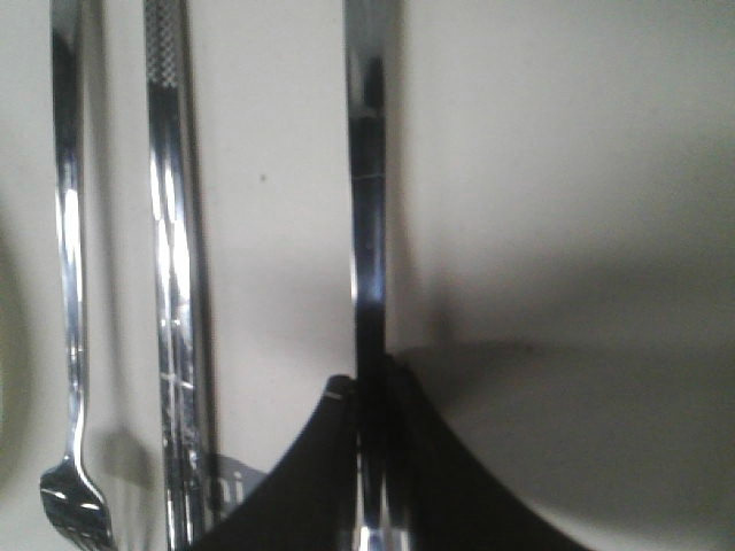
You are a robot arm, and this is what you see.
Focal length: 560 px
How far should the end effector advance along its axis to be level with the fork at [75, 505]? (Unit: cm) 1.9 cm forward.
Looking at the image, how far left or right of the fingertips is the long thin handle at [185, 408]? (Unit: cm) Something like 5.0 cm left.
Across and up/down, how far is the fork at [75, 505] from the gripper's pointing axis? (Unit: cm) The gripper should go 7.8 cm left and 4.1 cm down.
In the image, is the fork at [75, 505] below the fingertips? Yes.
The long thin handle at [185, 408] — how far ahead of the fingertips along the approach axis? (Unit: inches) 1.1 in ahead.
